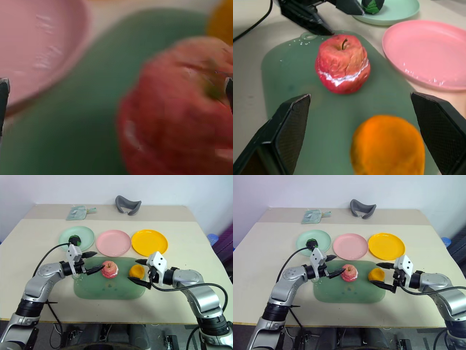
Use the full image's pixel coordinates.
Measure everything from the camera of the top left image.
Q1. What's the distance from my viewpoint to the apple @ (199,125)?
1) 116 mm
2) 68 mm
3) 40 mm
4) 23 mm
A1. 1

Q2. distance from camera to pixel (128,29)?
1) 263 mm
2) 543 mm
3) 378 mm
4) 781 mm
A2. 1

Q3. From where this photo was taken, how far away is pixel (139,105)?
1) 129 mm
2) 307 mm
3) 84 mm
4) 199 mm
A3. 1

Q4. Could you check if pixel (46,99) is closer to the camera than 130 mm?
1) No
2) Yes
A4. 1

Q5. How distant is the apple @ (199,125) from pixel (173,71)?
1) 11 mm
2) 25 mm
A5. 2

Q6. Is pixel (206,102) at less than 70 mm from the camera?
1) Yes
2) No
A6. 2

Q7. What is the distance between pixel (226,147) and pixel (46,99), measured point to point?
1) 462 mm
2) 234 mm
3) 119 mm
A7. 3

